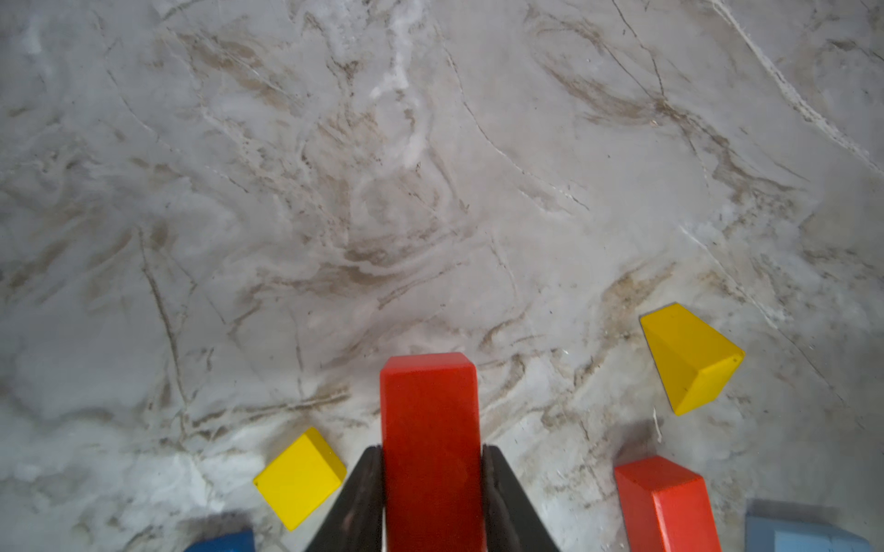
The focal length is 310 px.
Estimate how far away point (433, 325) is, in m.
0.178
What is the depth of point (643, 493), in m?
0.156
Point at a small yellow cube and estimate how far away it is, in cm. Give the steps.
Position in the image: (299, 477)
Opposite edges: (279, 455), (323, 503)
Size in pixels = sqrt((323 - 279)**2 + (503 - 455)**2) = 65 px
Physical size ~ 3.0 cm
Depth = focal length * physical size / size in pixels = 310 * 3.0 / 65 = 14.3 cm
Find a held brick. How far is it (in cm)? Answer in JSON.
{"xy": [428, 401], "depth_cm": 9.3}
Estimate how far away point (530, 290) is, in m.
0.187
